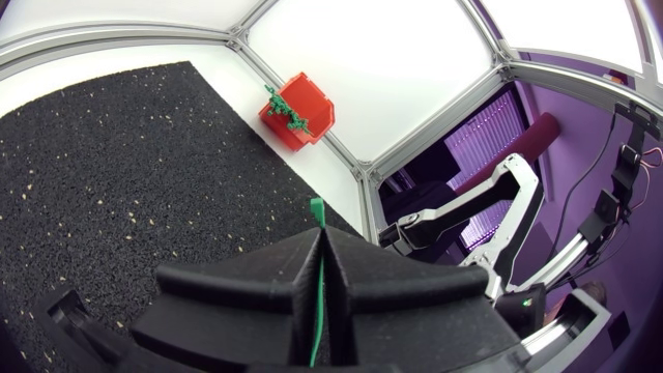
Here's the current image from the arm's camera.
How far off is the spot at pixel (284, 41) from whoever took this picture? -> 71.8 cm.
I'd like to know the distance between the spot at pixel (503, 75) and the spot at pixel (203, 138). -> 97.8 cm.
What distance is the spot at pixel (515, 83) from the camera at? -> 192.7 cm.
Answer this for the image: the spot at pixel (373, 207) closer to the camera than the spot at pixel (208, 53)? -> No.
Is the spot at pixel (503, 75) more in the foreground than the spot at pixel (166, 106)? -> No.
